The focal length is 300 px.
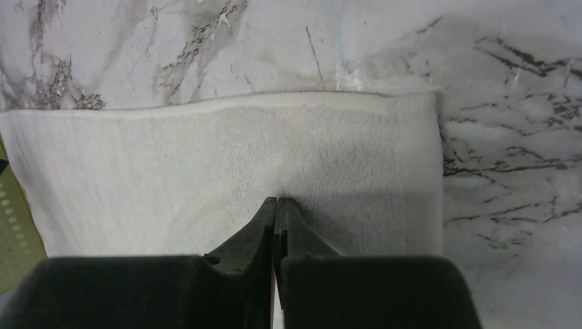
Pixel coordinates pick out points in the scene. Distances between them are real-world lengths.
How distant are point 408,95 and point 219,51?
0.316ft

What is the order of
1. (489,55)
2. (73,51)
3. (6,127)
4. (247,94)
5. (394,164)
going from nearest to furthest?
(489,55)
(394,164)
(247,94)
(73,51)
(6,127)

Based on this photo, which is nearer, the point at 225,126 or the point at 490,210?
the point at 490,210

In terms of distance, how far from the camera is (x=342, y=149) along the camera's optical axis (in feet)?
0.411

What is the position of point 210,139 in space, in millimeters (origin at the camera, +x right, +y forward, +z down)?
(-48, 173, -16)

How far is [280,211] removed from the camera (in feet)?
0.395

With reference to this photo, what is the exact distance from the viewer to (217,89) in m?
0.159

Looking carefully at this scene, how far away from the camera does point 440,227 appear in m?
0.111

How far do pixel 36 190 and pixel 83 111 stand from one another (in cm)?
26.8

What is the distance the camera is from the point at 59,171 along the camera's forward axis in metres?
0.347

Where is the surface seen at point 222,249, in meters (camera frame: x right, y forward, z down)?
(-0.020, 0.083, 0.023)

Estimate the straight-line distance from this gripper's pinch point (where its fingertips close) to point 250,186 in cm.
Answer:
2.2

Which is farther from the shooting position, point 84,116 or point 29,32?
point 29,32

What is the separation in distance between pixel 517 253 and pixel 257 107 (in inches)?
4.72

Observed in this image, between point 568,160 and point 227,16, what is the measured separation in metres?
0.143

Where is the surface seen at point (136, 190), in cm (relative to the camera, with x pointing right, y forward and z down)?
(-13.0, 24.4, 1.9)

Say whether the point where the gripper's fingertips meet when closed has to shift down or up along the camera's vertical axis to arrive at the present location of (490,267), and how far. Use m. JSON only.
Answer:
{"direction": "down", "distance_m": 0.018}

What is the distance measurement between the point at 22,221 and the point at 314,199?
58.1 cm

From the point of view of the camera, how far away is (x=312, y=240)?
9.0 centimetres

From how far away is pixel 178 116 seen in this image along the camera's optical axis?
0.608 ft

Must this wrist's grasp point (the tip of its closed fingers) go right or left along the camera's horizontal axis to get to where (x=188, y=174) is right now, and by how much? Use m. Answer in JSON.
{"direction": "left", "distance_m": 0.062}

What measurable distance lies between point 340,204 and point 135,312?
0.109 meters

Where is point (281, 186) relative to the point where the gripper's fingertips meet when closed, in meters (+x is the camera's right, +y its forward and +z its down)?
(0.001, 0.001, -0.009)

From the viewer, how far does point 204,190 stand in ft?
0.618

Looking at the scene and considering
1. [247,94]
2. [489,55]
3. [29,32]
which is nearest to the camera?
[489,55]

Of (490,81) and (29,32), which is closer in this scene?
(490,81)

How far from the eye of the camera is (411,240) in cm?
11.8
